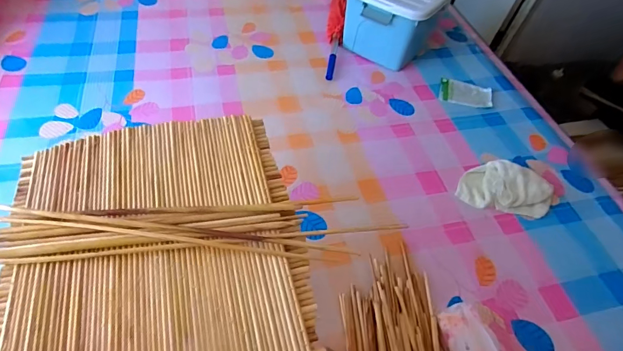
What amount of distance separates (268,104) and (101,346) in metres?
0.80

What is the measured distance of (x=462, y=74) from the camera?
1.26 meters

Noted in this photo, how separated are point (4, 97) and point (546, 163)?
5.063 ft

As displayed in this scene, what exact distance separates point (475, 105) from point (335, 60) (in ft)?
1.52

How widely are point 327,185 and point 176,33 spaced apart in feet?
2.52

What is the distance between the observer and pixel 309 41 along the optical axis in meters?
1.28

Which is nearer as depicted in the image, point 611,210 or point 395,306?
point 395,306

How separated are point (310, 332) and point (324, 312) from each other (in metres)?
0.28

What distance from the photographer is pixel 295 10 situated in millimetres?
1388

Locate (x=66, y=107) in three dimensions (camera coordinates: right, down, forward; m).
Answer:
(-0.678, -0.188, 0.981)

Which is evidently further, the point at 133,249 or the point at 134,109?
the point at 134,109

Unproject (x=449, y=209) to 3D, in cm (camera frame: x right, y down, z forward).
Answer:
(34.8, 8.7, 94.7)

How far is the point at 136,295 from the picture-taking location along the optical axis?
487 mm

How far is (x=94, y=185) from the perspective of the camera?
22.71 inches

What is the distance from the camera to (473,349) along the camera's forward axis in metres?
0.68

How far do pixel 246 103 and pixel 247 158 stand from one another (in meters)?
0.49

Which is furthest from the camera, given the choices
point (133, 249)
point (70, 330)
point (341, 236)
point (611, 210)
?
point (611, 210)

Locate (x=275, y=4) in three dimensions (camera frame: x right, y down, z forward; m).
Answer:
(-0.139, -0.655, 1.404)

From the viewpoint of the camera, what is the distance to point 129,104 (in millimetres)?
1028

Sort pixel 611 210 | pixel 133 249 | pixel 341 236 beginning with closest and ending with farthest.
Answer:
1. pixel 133 249
2. pixel 341 236
3. pixel 611 210

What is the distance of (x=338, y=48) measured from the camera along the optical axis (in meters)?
1.26

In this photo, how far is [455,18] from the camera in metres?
1.45

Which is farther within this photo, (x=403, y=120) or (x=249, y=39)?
(x=249, y=39)
